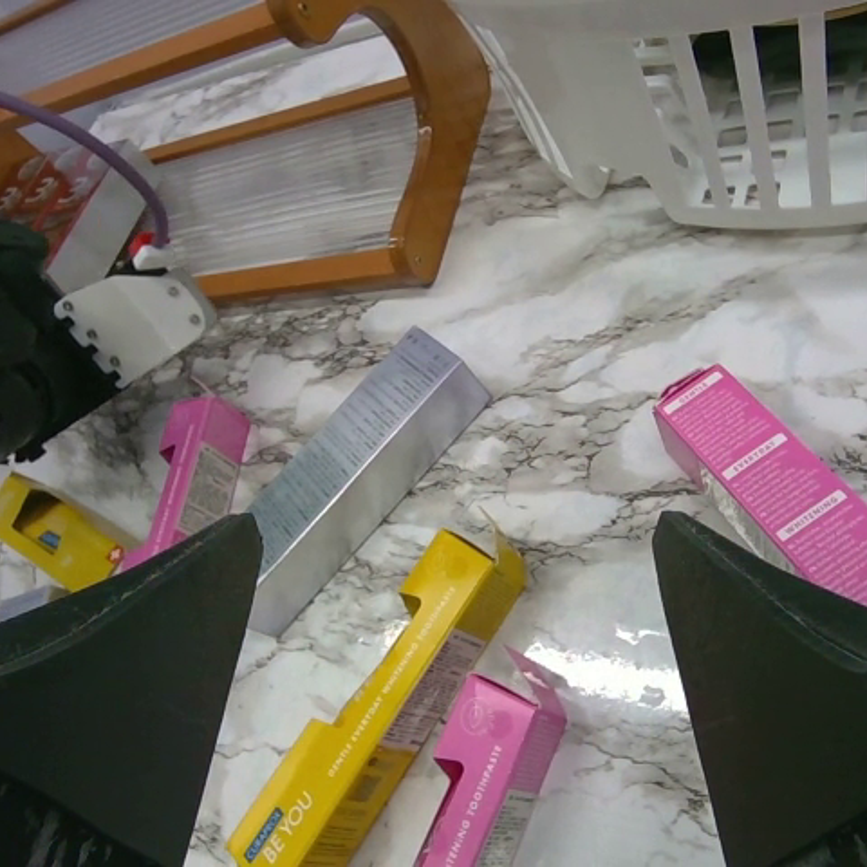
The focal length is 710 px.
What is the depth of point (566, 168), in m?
0.382
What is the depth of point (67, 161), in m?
0.616
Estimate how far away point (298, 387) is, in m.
0.445
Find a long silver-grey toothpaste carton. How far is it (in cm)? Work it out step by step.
Pixel: (418, 398)
Edges: (302, 446), (383, 519)
Span in the image = √((383 − 302)² + (519 − 446)²) = 109 px
Real span ≈ 5.5 cm
Distance = focal length × real span / span in the image = 710 × 5.5 / 109 = 35.8 cm
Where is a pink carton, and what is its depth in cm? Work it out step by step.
Pixel: (499, 741)
Edges: (438, 747), (538, 787)
Span in the image = √((538 − 438)² + (787 − 747)²) = 108 px
Real span ≈ 4.2 cm
Distance = focal length × real span / span in the image = 710 × 4.2 / 108 = 27.6 cm
